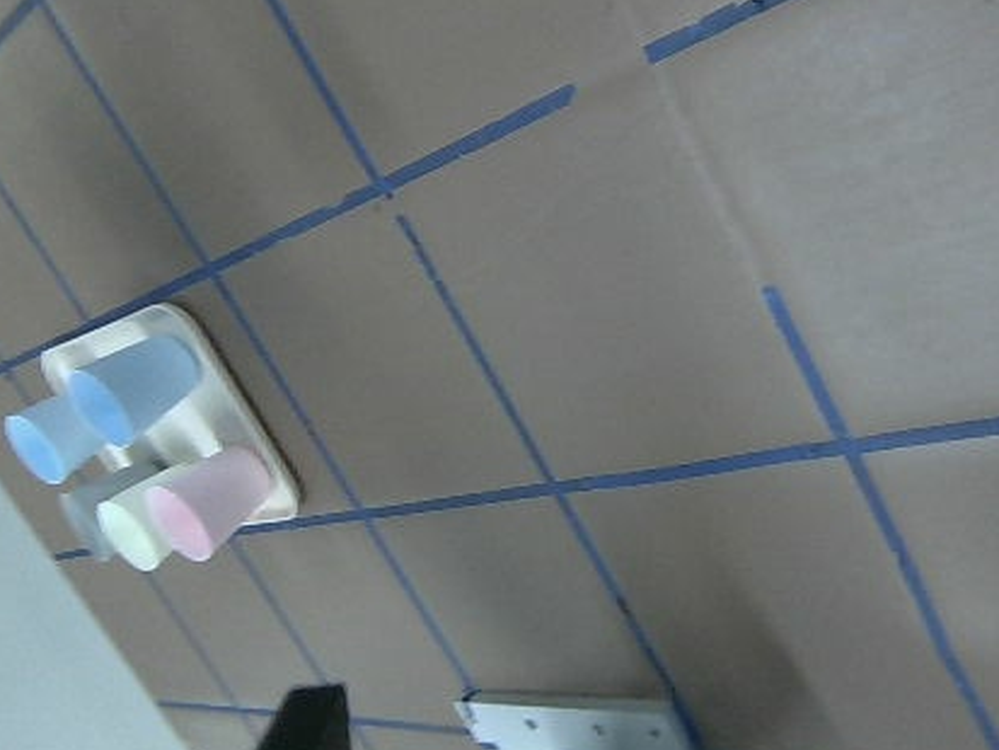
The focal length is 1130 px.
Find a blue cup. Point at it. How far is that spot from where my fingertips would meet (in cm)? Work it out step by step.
Where the fingertips would meet: pixel (685, 705), depth ≈ 16.0 cm
Blue cup: pixel (139, 383), depth ≈ 93.0 cm
Forward = object depth − fingertip depth = 93.0 − 16.0 = 77.0 cm
Right of the fingertips ≈ -39.5 cm
Down from the fingertips ≈ 1.1 cm
Distance = √(forward² + right² + down²) = √(77.0² + (-39.5)² + 1.1²) = 86.5 cm
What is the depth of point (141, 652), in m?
1.415
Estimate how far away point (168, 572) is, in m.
1.235
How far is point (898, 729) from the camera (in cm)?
70.8
